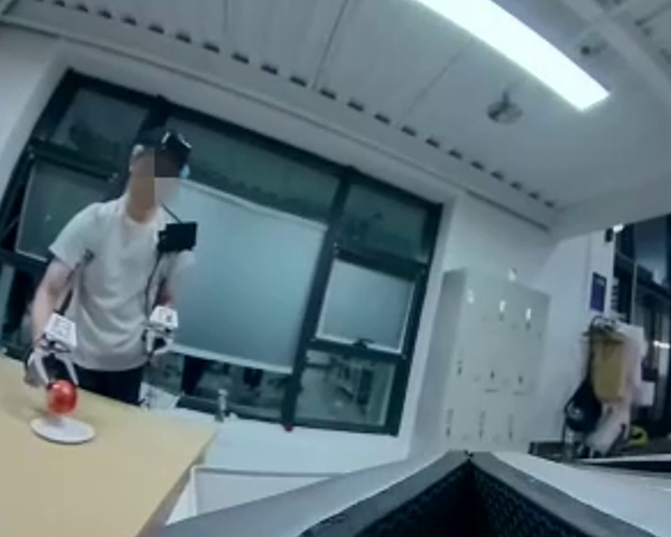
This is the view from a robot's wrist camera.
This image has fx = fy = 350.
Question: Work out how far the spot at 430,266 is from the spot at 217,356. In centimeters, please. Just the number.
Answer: 187.7

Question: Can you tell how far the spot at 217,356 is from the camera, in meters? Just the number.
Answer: 2.677

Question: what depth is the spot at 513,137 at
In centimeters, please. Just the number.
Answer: 232.5

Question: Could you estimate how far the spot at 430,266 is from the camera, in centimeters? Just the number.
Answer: 304.3

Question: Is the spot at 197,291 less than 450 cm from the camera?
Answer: yes

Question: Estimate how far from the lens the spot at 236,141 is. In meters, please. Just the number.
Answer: 2.977

